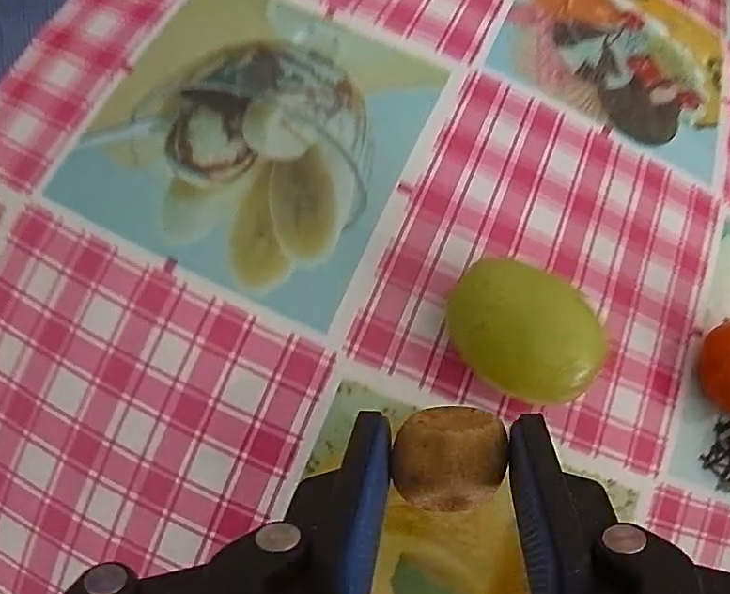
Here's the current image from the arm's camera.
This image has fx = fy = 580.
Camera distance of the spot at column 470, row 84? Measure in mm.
214mm

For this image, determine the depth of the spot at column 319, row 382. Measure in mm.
178mm

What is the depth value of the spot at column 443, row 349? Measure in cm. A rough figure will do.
19cm

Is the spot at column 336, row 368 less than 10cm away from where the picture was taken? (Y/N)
N

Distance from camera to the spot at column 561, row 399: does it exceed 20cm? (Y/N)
N

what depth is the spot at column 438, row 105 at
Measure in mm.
210mm

